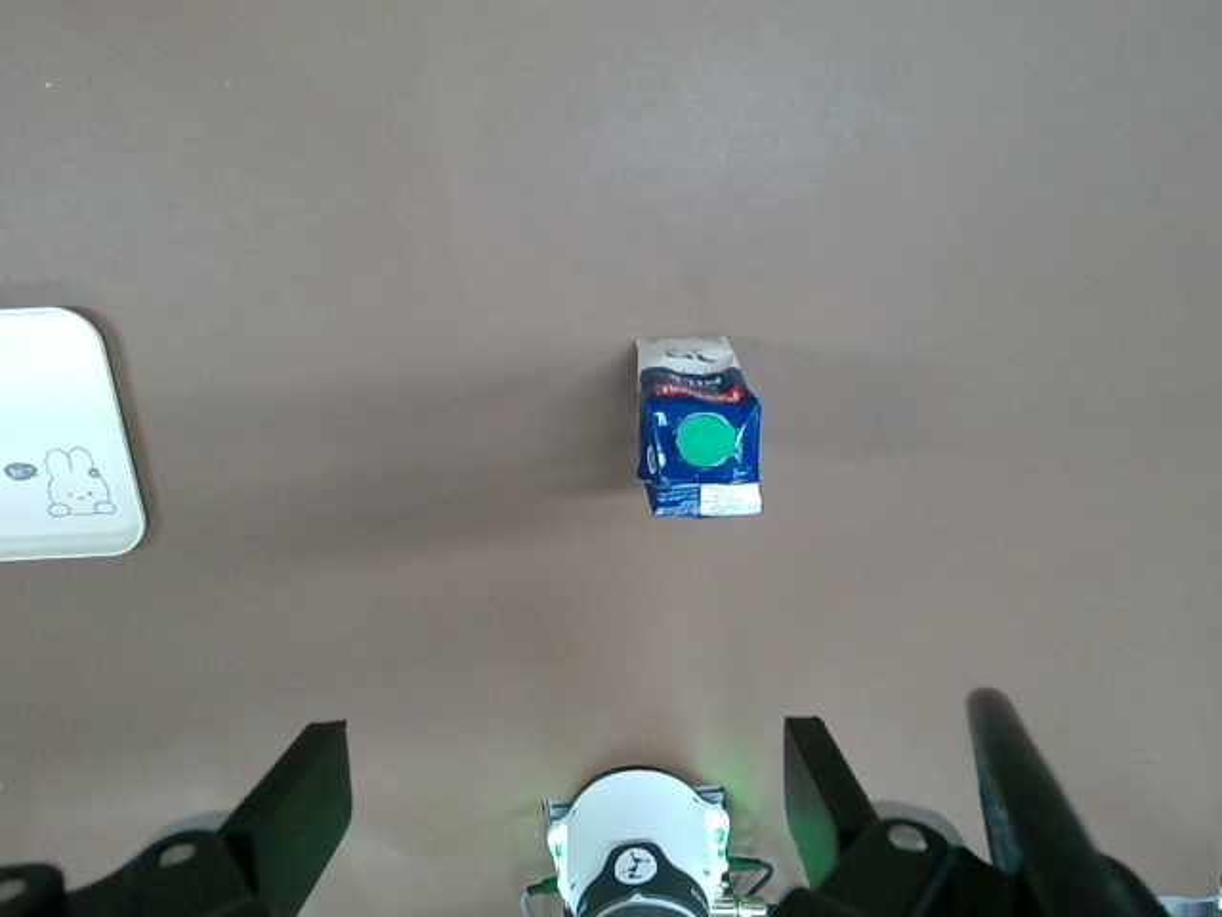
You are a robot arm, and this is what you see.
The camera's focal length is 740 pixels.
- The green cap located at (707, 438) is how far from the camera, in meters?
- Roughly 0.437 m
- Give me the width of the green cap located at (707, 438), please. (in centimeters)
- Roughly 3.5 cm
